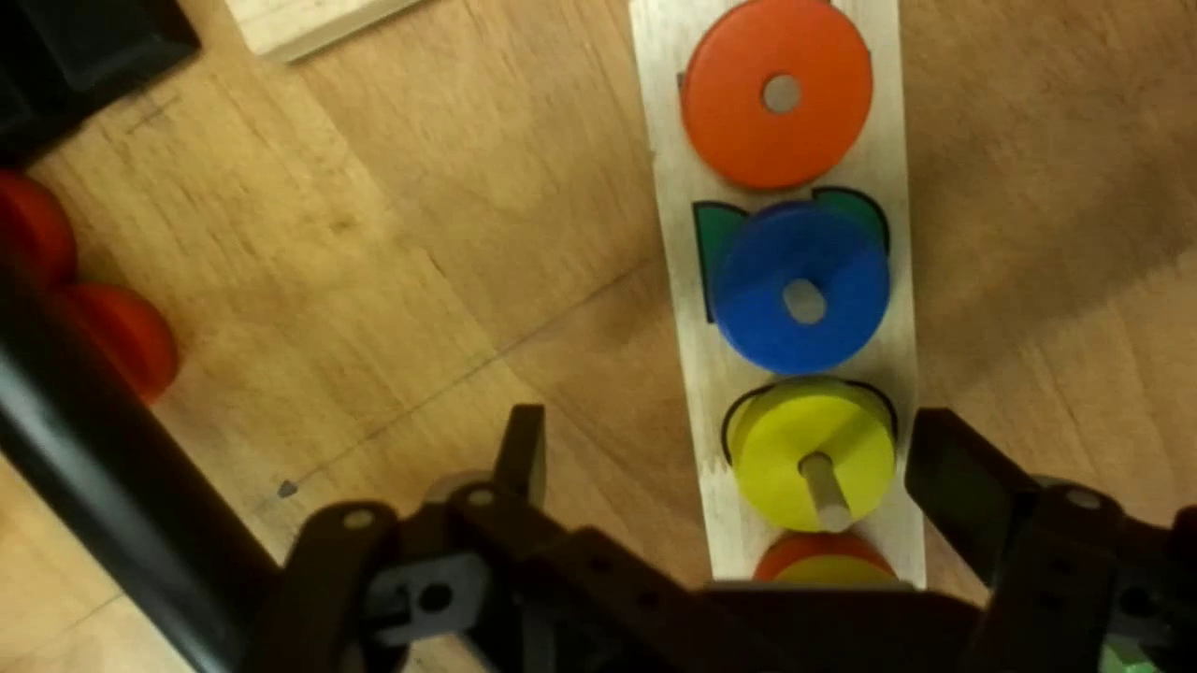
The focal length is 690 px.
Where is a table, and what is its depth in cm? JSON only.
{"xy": [421, 308], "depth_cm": 18.6}
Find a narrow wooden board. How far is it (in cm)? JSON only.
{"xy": [739, 547], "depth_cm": 19.8}
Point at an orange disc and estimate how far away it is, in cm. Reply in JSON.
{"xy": [739, 132], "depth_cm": 15.4}
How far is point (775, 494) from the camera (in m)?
0.18
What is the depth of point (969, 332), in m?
0.17
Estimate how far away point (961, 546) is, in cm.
13.7
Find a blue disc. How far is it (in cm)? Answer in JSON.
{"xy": [800, 290], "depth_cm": 16.1}
